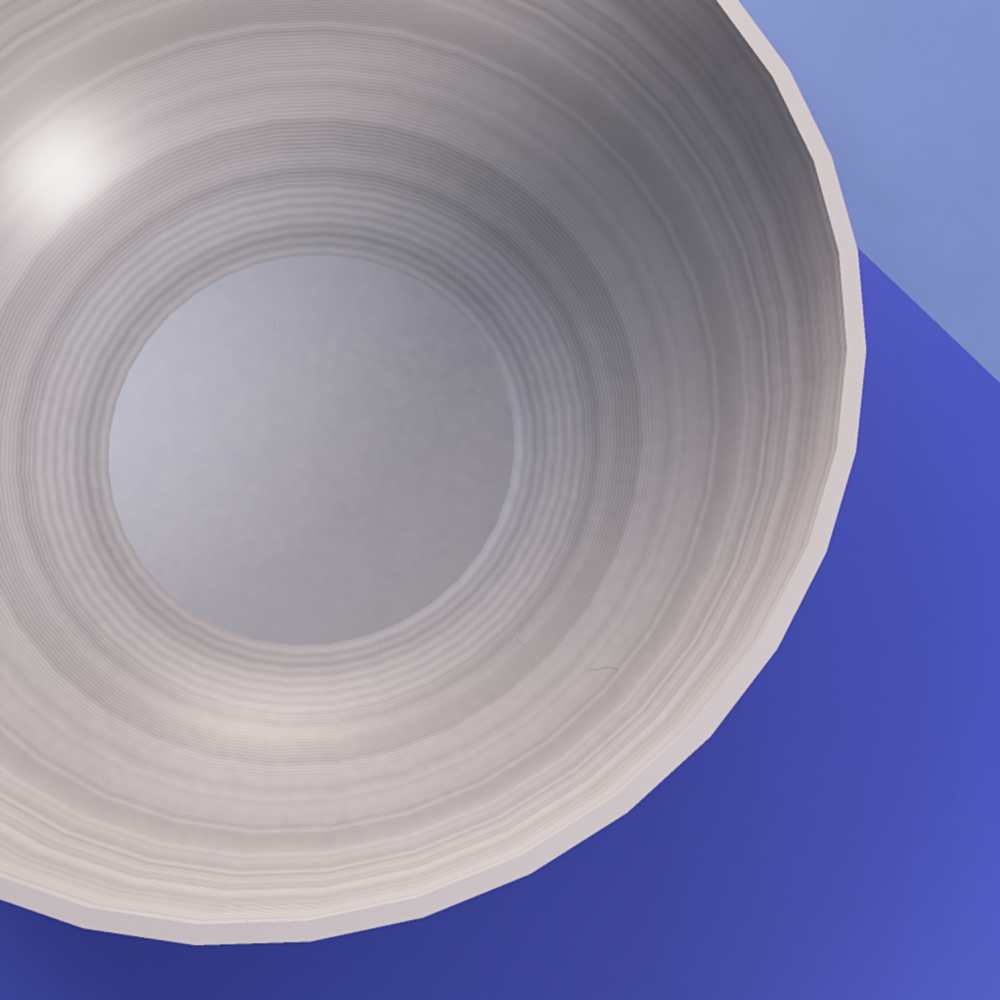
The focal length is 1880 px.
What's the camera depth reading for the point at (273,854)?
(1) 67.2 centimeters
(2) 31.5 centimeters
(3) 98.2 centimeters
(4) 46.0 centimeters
(2)
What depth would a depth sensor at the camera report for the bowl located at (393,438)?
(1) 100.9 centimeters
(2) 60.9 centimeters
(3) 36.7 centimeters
(3)
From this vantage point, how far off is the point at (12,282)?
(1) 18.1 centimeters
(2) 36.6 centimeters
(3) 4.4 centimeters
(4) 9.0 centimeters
(2)
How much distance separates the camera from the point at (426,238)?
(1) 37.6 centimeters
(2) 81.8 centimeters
(1)
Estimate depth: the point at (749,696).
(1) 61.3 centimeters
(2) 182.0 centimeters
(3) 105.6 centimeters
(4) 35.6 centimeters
(4)
